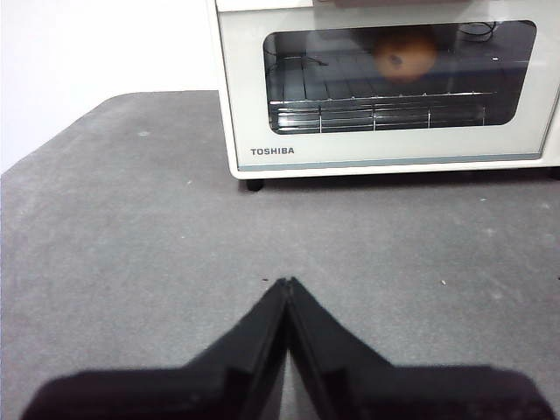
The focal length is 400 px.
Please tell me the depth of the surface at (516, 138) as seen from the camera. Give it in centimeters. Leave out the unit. 36.9
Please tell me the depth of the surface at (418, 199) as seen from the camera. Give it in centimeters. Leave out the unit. 38.9
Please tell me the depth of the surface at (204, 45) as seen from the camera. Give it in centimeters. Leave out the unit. 72.1
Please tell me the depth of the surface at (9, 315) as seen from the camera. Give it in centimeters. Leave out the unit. 28.7
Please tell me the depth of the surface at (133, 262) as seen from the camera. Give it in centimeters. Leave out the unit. 32.9
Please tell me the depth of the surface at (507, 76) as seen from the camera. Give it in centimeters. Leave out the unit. 33.8
